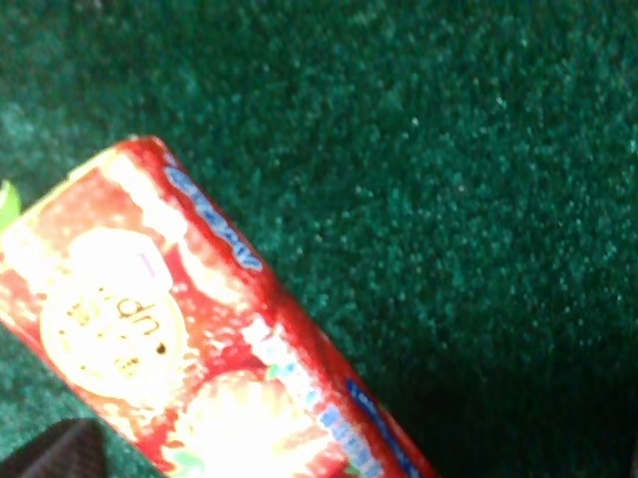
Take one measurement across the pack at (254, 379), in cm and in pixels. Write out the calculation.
Real size ≈ 3.0 cm
Endpoints: (155, 465), (316, 327)
Apparent size = √((316 − 155)² + (465 − 327)²) = 212 px
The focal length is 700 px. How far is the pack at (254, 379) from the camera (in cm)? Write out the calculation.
Depth = focal length × real size ÷ apparent size = 700 × 3.0 ÷ 212 = 9.9 cm
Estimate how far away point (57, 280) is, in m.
0.090
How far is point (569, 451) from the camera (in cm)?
12.3
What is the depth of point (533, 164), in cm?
10.7
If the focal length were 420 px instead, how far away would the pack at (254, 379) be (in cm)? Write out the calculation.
Depth = focal length × real size ÷ apparent size = 420 × 3.0 ÷ 212 = 5.9 cm
